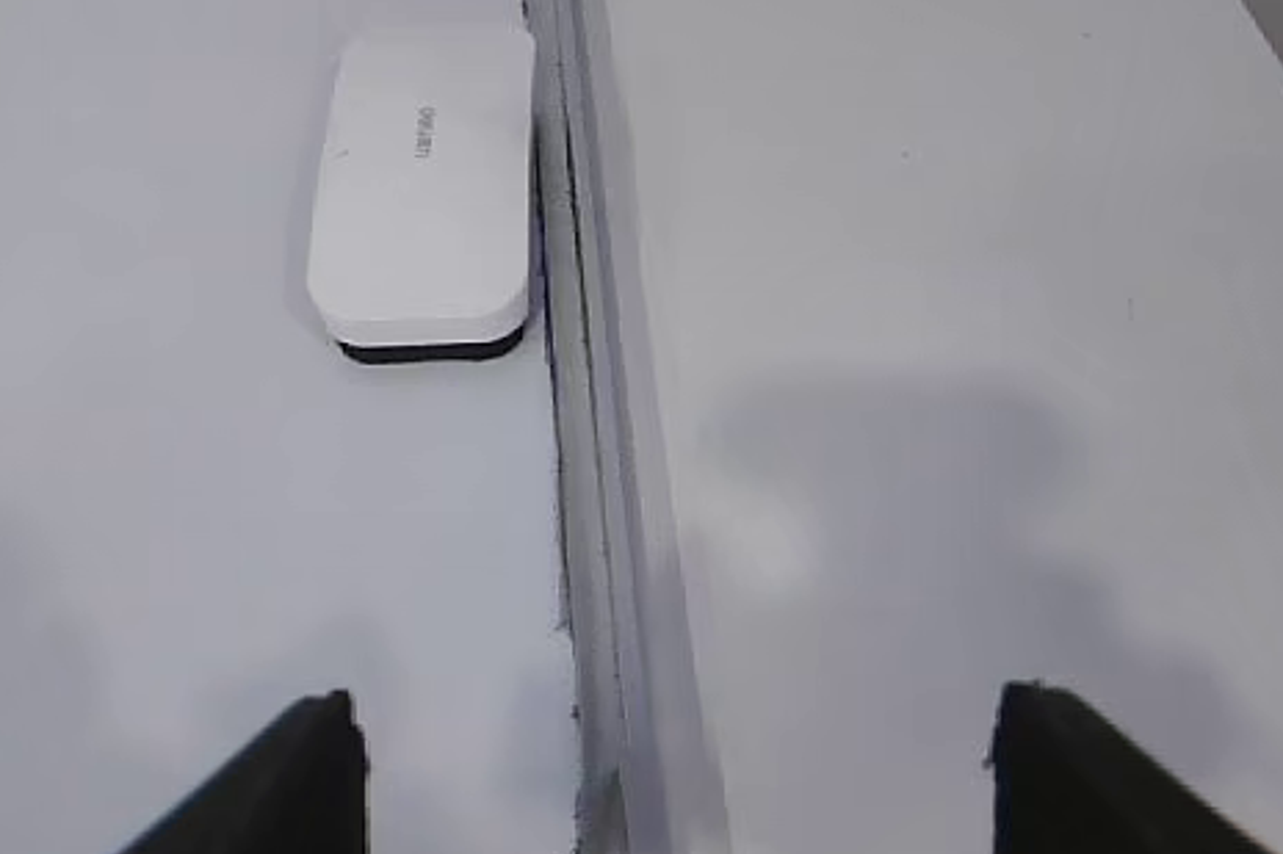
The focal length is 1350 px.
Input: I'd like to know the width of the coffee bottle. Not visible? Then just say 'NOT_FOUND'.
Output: NOT_FOUND
